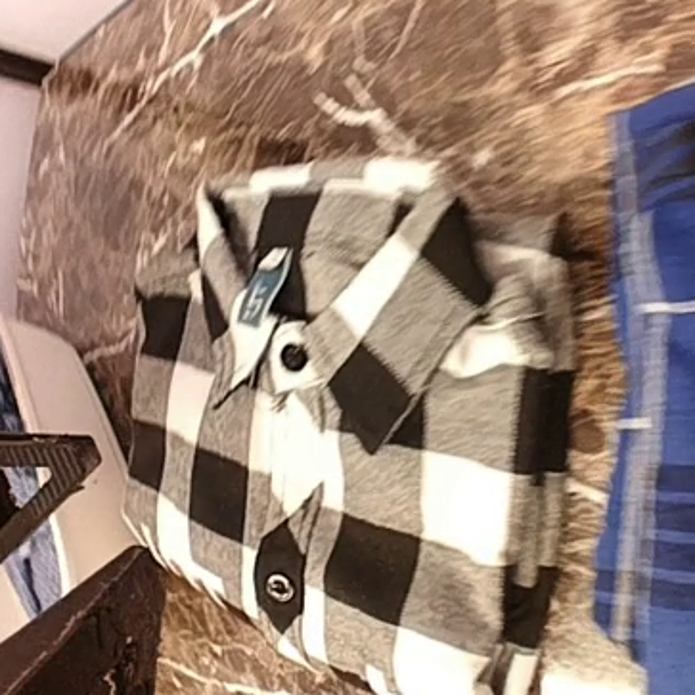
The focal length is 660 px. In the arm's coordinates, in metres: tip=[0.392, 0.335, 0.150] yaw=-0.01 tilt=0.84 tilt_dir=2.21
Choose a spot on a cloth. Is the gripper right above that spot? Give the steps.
Cloth: at (347, 468)
Going straight down, the gripper lands at: (633, 498)
Error right in the picture ≈ -0.118 m
Error up in the picture ≈ 0.001 m
Picture right, in the arm's axes = (cos(yaw), sin(yaw)) = (cos(-0.01), sin(-0.01)) = (1.000, -0.010)
Picture up, in the arm's axes = (-sin(yaw), cos(yaw)) = (0.010, 1.000)
Move = error right * picture right + error up * picture up = -0.118 * (1.000, -0.010) + 0.001 * (0.010, 1.000) = (-0.118, 0.002) m
Target = tip + move = (0.392, 0.335) + (-0.118, 0.002) = (0.274, 0.337) m
Length of the move = sqrt((-0.118)^2 + 0.002^2) = 0.118 m
Lined up (within 0.02 m)? 0.118 >= 0.02, so no
